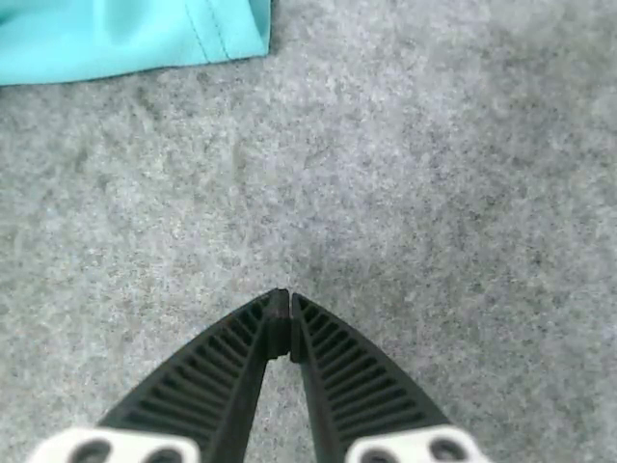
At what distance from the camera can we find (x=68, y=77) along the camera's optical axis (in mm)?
145

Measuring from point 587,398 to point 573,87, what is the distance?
0.320 feet

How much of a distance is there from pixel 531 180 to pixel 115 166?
0.449 ft

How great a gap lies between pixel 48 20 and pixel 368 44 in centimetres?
10.3

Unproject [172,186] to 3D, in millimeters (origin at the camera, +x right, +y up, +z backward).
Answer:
(-49, 15, -146)

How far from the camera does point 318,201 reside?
14.2 cm

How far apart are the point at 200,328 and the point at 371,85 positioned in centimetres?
9.8

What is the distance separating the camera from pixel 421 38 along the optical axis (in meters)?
0.146

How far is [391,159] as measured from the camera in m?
0.142

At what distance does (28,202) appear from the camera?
14.8 centimetres

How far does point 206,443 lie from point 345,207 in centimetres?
8.4

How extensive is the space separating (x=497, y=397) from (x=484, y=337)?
1.8 cm

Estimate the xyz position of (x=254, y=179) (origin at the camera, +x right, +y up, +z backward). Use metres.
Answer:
(-0.021, 0.017, -0.144)

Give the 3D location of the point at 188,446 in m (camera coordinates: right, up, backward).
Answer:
(-0.021, -0.034, -0.070)

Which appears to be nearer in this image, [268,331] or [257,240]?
[268,331]

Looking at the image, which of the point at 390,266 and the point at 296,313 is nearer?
the point at 296,313

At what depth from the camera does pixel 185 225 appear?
144 mm

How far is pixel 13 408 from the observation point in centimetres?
14.1

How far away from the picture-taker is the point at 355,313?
0.451 feet

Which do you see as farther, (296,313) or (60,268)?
(60,268)

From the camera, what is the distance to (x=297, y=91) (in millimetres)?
147
